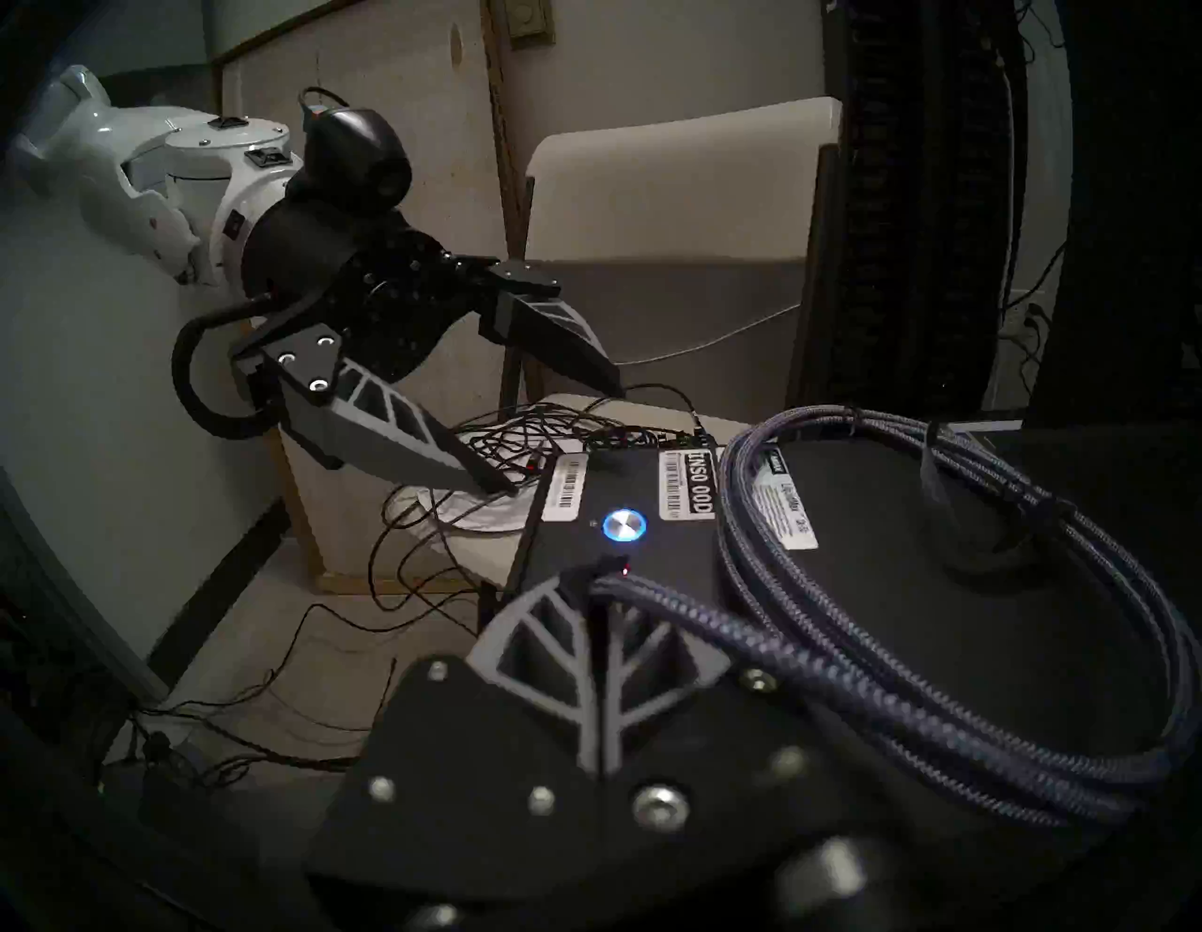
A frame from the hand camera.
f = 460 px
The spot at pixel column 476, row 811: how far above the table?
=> Its height is 2.7 in.
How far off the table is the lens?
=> It's 5.1 in up.
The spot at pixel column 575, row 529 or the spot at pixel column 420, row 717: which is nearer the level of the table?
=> It's the spot at pixel column 575, row 529.
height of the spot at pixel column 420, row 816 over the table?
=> Its height is 2.7 in.
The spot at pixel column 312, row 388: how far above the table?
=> It's 3.2 in up.
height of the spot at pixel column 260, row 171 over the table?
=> It's 6.2 in up.
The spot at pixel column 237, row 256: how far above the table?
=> It's 4.8 in up.
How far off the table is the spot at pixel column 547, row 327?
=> Its height is 2.4 in.
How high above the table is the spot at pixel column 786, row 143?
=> Its height is 5.1 in.
